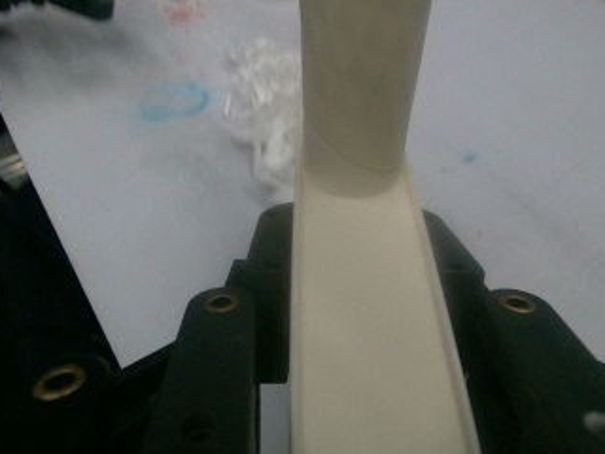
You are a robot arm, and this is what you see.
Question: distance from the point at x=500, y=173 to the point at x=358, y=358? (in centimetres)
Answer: 21.8 cm

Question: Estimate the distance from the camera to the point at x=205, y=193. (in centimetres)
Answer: 24.5 cm

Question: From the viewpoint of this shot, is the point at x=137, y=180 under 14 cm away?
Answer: no

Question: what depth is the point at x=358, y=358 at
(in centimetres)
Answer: 7.0 cm

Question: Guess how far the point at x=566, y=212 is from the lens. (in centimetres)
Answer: 22.8 cm

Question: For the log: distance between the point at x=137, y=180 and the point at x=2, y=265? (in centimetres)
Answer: 10.1 cm

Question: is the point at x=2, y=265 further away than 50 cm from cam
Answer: no

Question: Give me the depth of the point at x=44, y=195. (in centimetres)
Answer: 25.0 cm

